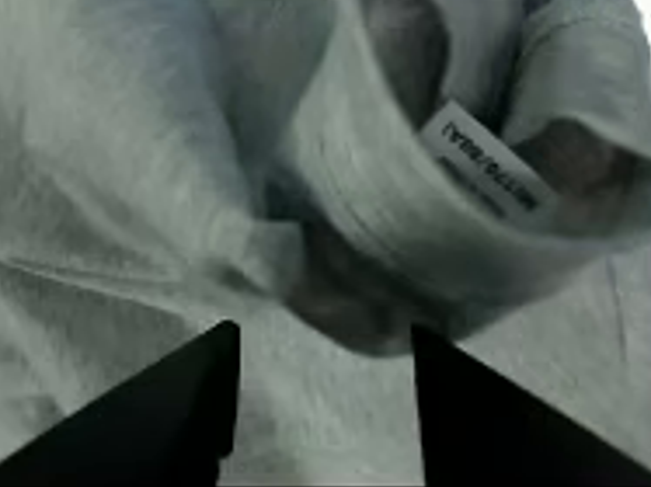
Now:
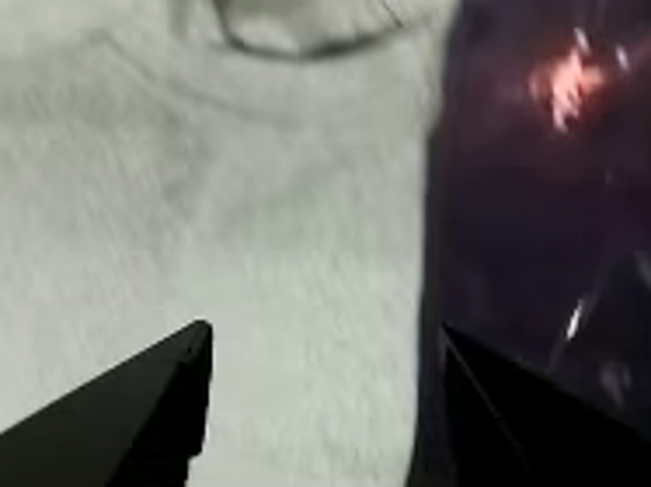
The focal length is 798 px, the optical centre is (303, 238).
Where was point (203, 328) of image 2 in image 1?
on the gripper
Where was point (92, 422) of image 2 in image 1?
on the gripper
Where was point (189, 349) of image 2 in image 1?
on the gripper
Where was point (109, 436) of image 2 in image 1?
on the gripper
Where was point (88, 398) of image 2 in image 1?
on the gripper
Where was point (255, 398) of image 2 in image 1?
out of view
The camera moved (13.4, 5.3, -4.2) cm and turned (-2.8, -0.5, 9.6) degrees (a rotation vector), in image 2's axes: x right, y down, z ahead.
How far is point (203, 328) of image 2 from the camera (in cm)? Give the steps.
In image 1: it moves with the camera, so can't triangulate
Depth ~ 15.9 cm
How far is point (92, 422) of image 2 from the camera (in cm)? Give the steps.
In image 1: it moves with the camera, so can't triangulate
Depth ~ 11.5 cm
